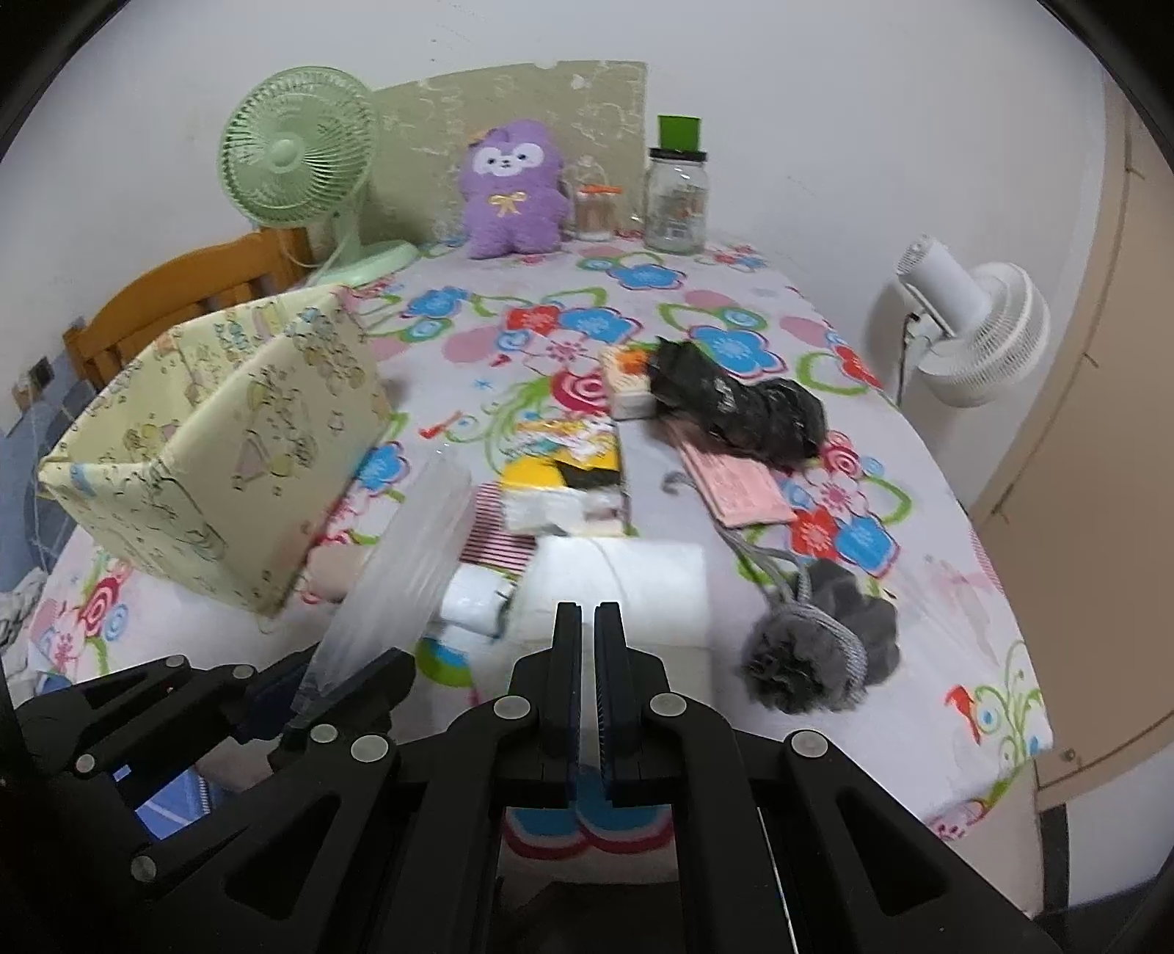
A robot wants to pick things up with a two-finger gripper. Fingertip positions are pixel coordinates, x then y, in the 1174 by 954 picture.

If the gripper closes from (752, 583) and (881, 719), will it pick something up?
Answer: Yes

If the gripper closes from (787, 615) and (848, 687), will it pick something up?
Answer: No

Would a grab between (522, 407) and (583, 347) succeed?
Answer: No

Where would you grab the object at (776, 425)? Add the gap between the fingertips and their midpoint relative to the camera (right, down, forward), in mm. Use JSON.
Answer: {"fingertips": [[664, 443], [754, 371]], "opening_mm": 90, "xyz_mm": [66, -51, 217]}

